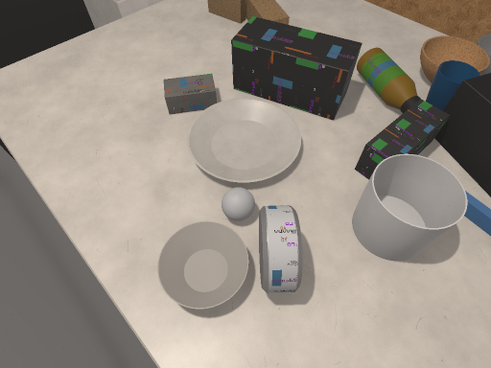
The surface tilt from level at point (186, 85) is 0 deg.
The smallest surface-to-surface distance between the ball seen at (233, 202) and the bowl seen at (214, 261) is 1.7 centimetres.
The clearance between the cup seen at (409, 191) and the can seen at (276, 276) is 7.6 centimetres.
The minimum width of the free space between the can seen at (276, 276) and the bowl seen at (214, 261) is 1.2 centimetres.
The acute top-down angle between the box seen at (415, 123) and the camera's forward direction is 49 deg.
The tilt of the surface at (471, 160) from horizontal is 90 deg.
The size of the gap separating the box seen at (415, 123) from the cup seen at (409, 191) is 1.1 centimetres.
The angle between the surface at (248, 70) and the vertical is 0 deg.
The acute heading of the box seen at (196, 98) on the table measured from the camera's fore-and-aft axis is 80 deg.
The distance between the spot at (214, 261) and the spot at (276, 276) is 9.4 centimetres.
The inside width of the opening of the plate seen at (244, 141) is 15.2 centimetres.
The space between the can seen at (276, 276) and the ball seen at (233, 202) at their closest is 1.8 centimetres.
